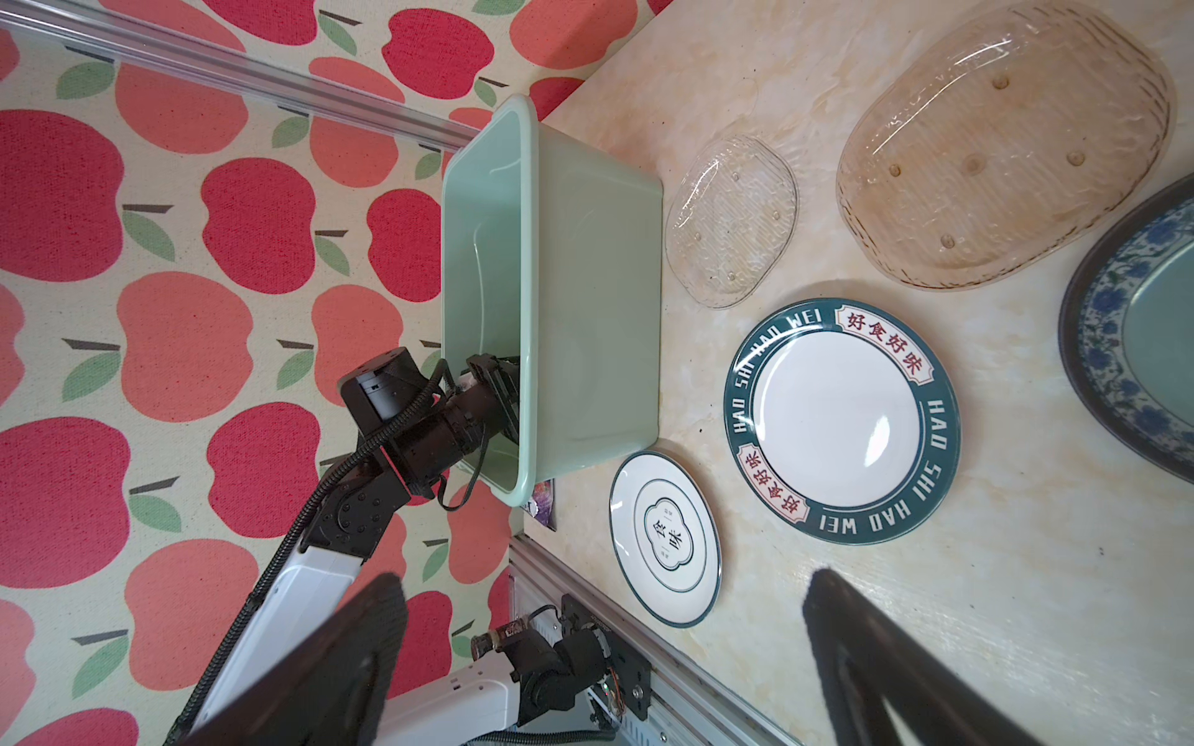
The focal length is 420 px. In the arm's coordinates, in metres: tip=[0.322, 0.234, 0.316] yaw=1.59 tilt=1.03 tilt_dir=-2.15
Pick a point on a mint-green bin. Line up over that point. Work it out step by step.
Mint-green bin: pixel (553, 216)
Spot straight below the gripper: (964, 450)
Offset right in the image ≈ -0.256 m
Offset up in the image ≈ 0.182 m
Image right, in the arm's axes = (cos(yaw), sin(yaw)) = (cos(1.59), sin(1.59)) = (-0.019, 1.000)
Image up, in the arm's axes = (-sin(yaw), cos(yaw)) = (-1.000, -0.019)
Move = offset right × image right + offset up × image up = -0.256 × (-0.019, 1.000) + 0.182 × (-1.000, -0.019) = (-0.177, -0.259) m
New position = tip + move = (0.322, 0.234) + (-0.177, -0.259) = (0.145, -0.025) m
Distance to move = √((-0.177)² + (-0.259)²) = 0.314 m
Already lined up (within 0.02 m)? 0.314 ≥ 0.02, so no
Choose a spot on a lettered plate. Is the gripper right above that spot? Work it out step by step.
Lettered plate: pixel (843, 433)
Spot straight below the gripper: (964, 450)
Offset right in the image ≈ -0.080 m
Offset up in the image ≈ 0.001 m
Image right, in the arm's axes = (cos(yaw), sin(yaw)) = (cos(1.59), sin(1.59)) = (-0.019, 1.000)
Image up, in the arm's axes = (-sin(yaw), cos(yaw)) = (-1.000, -0.019)
Move = offset right × image right + offset up × image up = -0.080 × (-0.019, 1.000) + 0.001 × (-1.000, -0.019) = (0.001, -0.080) m
New position = tip + move = (0.322, 0.234) + (0.001, -0.080) = (0.323, 0.154) m
Distance to move = √(0.001² + (-0.080)²) = 0.080 m
Lined up (within 0.02 m)? 0.080 ≥ 0.02, so no
